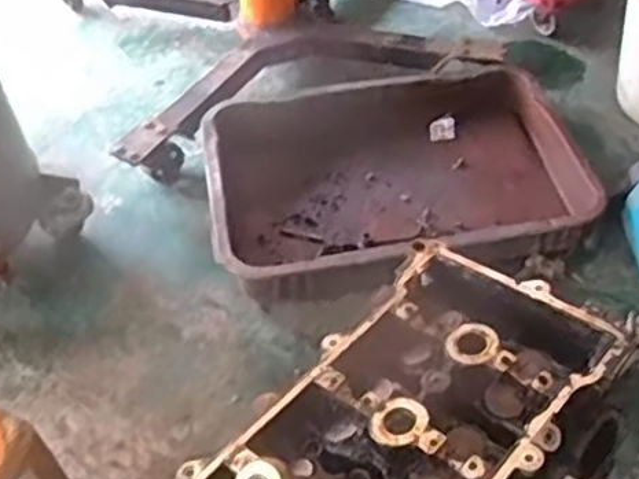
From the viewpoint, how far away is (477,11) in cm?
176.4

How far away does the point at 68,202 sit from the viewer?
1.327 metres

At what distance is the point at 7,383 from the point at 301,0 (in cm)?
84.6

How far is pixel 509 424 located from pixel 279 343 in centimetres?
69.8

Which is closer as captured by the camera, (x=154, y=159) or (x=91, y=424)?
(x=91, y=424)

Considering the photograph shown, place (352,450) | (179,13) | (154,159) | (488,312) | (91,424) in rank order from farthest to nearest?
(179,13) > (154,159) > (91,424) > (488,312) > (352,450)

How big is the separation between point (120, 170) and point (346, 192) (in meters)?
0.396

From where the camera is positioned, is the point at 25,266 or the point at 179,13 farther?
the point at 179,13

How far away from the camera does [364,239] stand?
1.296 m

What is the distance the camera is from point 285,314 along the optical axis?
4.181 feet

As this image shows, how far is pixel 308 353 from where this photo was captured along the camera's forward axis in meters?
1.245

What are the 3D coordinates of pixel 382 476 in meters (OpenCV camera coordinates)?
(0.045, 0.164, 0.569)

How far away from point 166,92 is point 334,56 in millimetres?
319

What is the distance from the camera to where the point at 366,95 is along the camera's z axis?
1494 millimetres

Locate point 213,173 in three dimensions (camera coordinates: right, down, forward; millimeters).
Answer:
(-160, -103, 1281)

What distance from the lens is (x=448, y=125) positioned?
1.502 m

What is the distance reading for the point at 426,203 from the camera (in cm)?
142.5

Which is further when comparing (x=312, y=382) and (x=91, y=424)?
(x=91, y=424)

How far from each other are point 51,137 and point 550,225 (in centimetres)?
88.1

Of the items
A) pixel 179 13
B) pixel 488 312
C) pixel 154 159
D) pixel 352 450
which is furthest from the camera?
pixel 179 13

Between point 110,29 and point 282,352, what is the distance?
0.841 m

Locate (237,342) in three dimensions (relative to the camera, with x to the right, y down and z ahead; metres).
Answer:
(-0.117, 0.150, 1.234)

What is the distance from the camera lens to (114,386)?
1185mm
